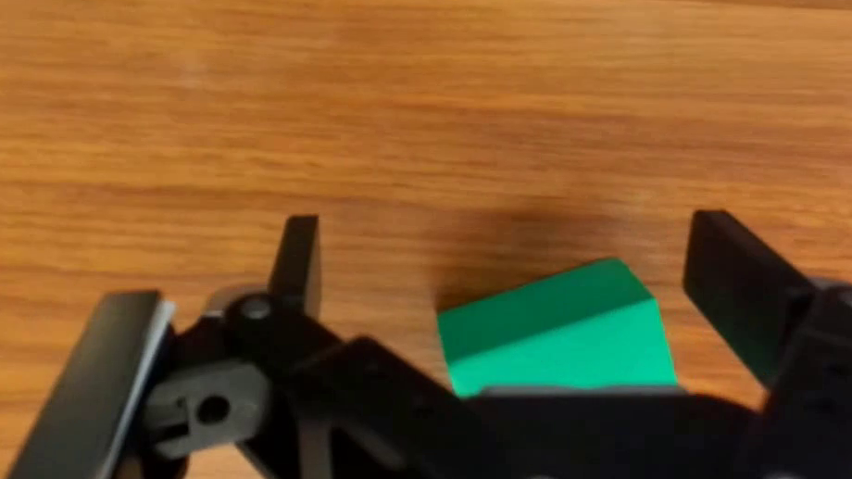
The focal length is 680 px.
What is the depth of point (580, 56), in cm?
20.9
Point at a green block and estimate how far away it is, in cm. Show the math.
Location: (567, 333)
Edge pixels: (440, 333), (660, 321)
Span in the image = sqrt((660 - 440)**2 + (333 - 321)**2) = 220 px
True span ~ 6.5 cm
Depth = focal length * true span / span in the image = 680 * 6.5 / 220 = 20.1 cm
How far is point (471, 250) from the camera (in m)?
0.23
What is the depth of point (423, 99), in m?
0.21
